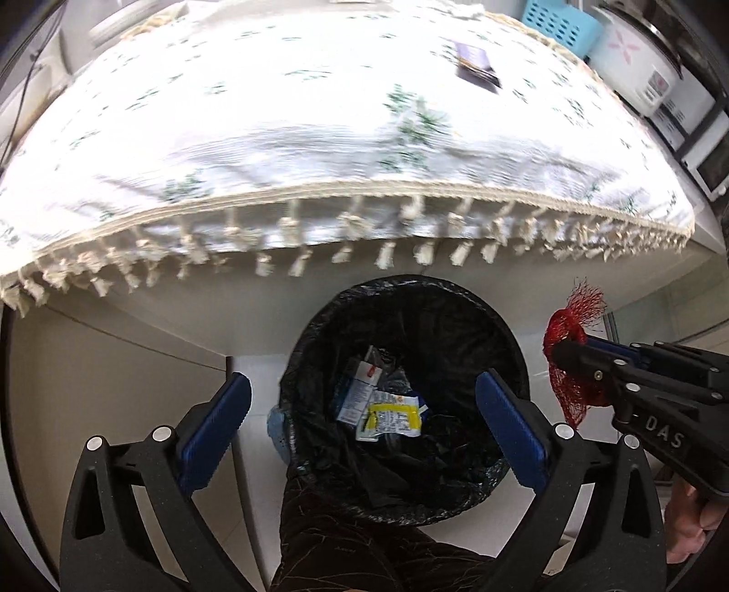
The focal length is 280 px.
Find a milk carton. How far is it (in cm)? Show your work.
Position in the image: (358, 394)
Edges: (338, 384), (369, 399)
Size in pixels = √((369 - 338)² + (399 - 384)²) = 34 px
True size ≈ 5.8 cm
Distance from the camera = focal length × true size / size in pixels = 280 × 5.8 / 34 = 47.8 cm
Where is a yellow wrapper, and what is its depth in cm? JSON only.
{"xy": [391, 417], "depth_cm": 43.6}
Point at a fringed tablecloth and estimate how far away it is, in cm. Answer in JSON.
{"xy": [318, 136], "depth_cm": 10.1}
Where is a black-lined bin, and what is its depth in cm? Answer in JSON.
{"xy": [448, 349], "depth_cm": 40.3}
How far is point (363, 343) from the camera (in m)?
0.477
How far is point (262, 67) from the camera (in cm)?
10.5
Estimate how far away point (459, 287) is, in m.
0.312
